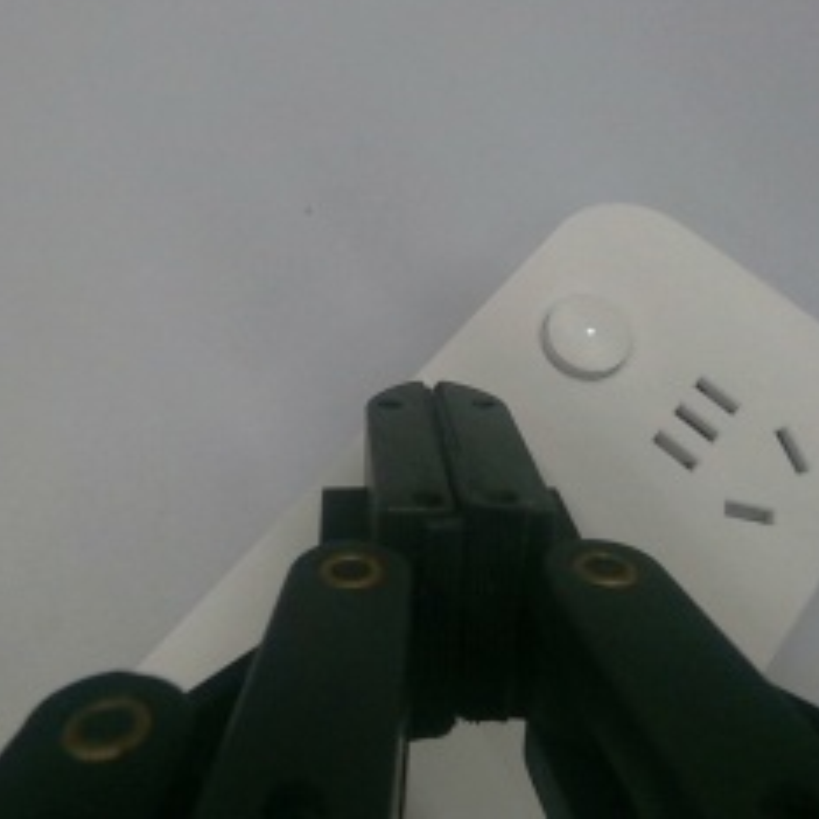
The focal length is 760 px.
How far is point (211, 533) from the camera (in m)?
0.14
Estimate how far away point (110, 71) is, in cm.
18.5
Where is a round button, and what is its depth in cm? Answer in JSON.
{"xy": [586, 334], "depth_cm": 12.7}
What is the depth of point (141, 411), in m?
0.15
